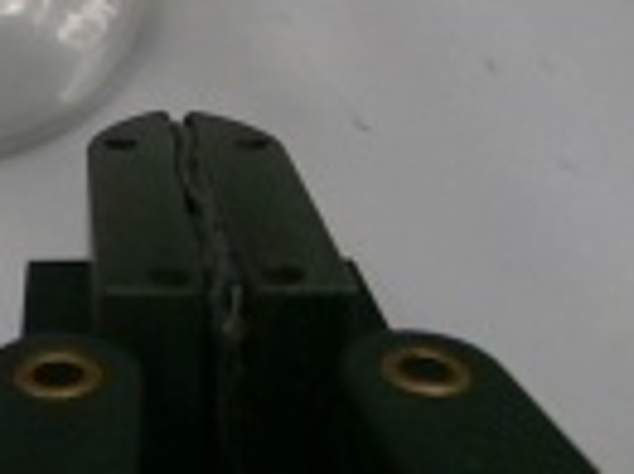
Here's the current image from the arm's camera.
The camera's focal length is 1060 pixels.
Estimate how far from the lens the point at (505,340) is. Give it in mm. 176 mm
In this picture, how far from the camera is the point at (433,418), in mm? 67 mm
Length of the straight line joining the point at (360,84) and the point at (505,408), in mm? 128 mm
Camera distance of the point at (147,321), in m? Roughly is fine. 0.08 m
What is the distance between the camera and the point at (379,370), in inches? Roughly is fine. 3 in
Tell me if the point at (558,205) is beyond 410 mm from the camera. no
